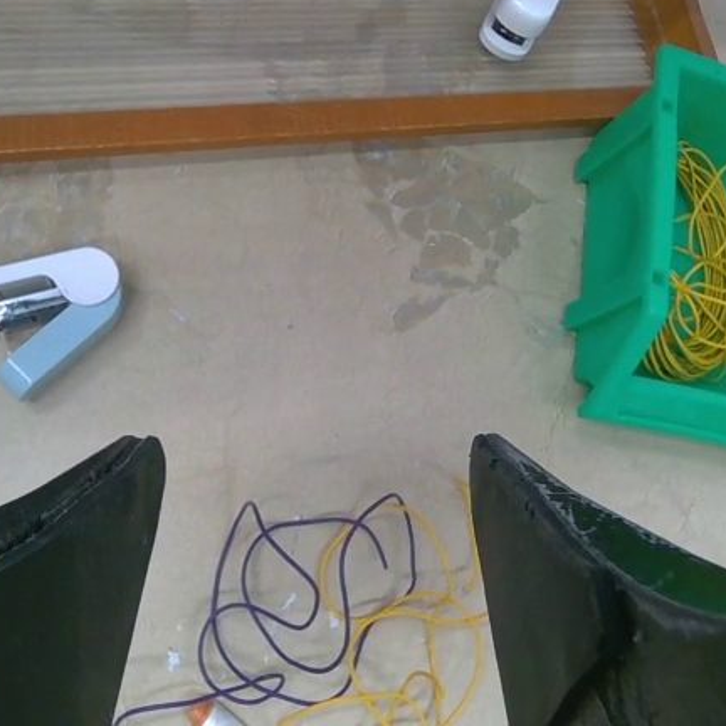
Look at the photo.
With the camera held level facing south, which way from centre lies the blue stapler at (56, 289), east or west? east
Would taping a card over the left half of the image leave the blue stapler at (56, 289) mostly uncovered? no
